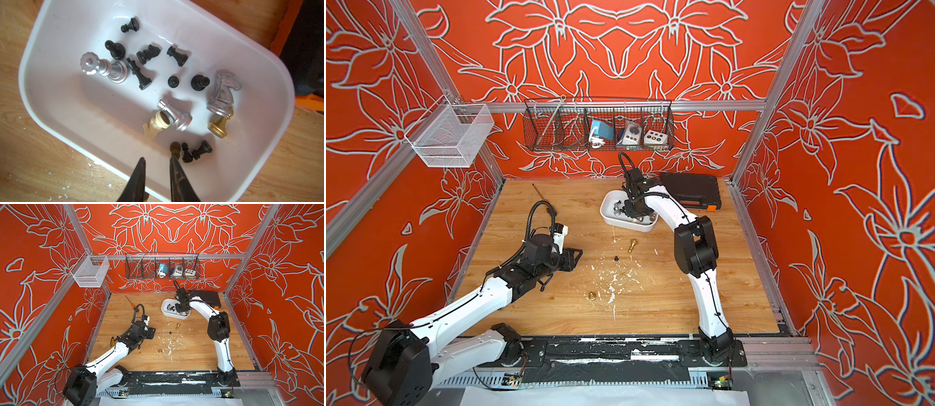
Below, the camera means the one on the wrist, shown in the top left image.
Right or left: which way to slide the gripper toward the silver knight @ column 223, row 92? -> right
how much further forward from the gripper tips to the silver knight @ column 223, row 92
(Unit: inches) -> 2.8 in
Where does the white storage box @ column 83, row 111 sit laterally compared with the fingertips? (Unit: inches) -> left by 4.2 in
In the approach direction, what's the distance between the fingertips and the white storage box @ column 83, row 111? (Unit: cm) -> 7.4 cm
